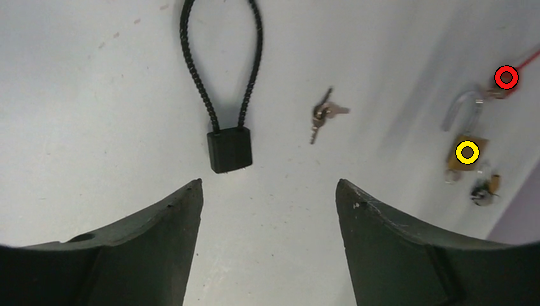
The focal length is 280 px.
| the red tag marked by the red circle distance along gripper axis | 0.229 meters |
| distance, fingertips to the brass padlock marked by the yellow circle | 0.370 meters |
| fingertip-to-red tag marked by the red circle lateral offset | 0.316 meters right |
